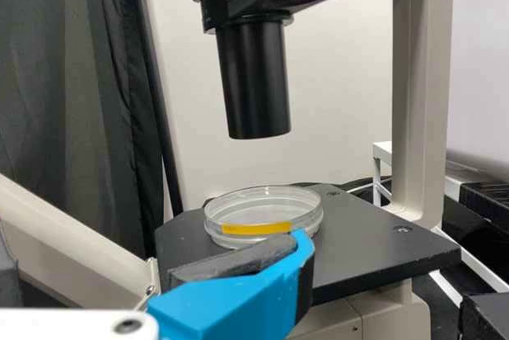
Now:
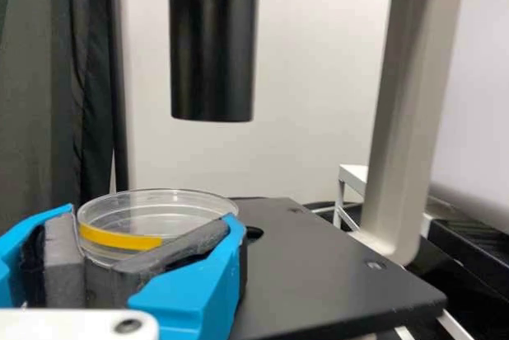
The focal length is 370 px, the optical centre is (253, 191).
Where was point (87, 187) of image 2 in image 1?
[144, 196]
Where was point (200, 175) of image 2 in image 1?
[242, 170]
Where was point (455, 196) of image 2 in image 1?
[478, 161]
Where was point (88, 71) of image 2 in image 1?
[131, 91]
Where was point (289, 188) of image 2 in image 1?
[327, 171]
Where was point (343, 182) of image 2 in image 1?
[377, 159]
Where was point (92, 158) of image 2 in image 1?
[145, 168]
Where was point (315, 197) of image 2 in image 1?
[353, 176]
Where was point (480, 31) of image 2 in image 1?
[482, 10]
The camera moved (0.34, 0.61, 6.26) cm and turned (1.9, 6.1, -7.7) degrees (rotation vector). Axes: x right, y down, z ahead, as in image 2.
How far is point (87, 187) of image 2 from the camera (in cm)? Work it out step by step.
Same point in image 1: (144, 196)
Lens distortion: small
Without the rotation = (144, 196) rotated by (-1.9, -6.1, 7.7) degrees = (99, 191)
Parallax in x = 99 - 87 = 12 px
Pixels from centre = 99 - 253 = -154 px
Depth = (focal length * move right - pixels from centre * move ahead) / parallax = (370 * 0.34 - (-154) * 6.26) / 12 = (125.8 - (-964.04)) / 12 = 1089.84 / 12 = 90.8 cm
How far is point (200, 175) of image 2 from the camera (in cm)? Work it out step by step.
Same point in image 1: (242, 170)
Lens distortion: small
Without the rotation = (242, 170) rotated by (-1.9, -6.1, 7.7) degrees = (205, 178)
Parallax in x = 205 - 200 = 5 px, too small to triangulate
Estimated depth ~ 95.8 cm
